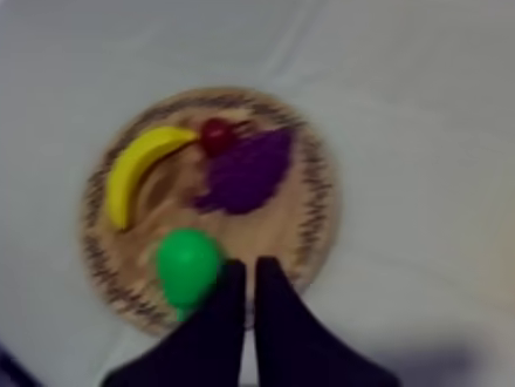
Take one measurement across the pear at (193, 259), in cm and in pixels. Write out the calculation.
True size ≈ 7.2 cm
Edges: (162, 291), (214, 239)
Size in the image = sqrt((214 - 162)^2 + (291 - 239)^2) = 74 px
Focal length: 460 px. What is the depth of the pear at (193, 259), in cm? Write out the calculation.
Depth = focal length * true size / size in the image = 460 * 7.2 / 74 = 44.8 cm
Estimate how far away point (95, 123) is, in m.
0.586
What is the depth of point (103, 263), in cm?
47.7
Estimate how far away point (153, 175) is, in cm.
52.6
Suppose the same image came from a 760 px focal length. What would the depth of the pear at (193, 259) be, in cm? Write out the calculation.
Depth = focal length * true size / size in the image = 760 * 7.2 / 74 = 73.9 cm
